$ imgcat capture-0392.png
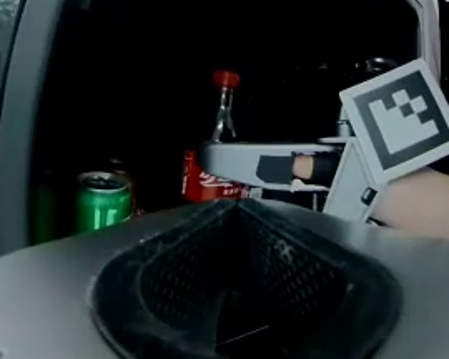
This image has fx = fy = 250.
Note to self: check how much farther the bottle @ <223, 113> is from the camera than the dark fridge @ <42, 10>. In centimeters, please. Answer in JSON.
{"result_cm": 17.2}
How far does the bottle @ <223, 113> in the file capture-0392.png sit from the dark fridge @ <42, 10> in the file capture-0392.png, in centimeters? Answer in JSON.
{"result_cm": 18.5}
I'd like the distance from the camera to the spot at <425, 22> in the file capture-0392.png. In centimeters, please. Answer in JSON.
{"result_cm": 19.2}
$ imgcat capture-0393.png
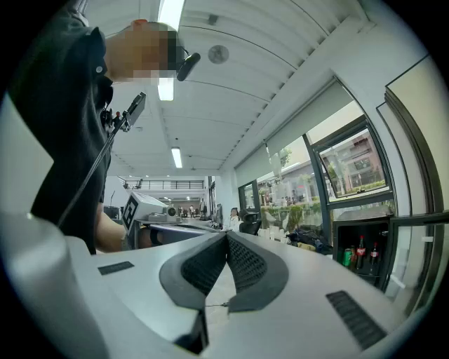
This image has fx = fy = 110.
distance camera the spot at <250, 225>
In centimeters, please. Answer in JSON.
{"result_cm": 173.8}
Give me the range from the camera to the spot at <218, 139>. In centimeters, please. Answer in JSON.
{"result_cm": 248.9}
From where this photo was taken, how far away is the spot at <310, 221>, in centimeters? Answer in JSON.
{"result_cm": 128.8}
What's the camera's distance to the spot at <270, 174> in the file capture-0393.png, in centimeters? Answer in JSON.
{"result_cm": 209.7}
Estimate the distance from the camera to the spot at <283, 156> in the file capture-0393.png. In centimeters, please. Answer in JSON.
{"result_cm": 176.7}
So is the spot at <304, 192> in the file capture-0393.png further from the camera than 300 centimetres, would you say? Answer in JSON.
{"result": false}
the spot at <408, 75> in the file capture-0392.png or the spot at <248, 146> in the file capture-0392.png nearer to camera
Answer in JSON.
{"result": "spot at <408, 75> in the file capture-0392.png"}
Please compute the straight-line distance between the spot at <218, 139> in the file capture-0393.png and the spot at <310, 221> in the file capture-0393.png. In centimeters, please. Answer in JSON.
{"result_cm": 249.4}
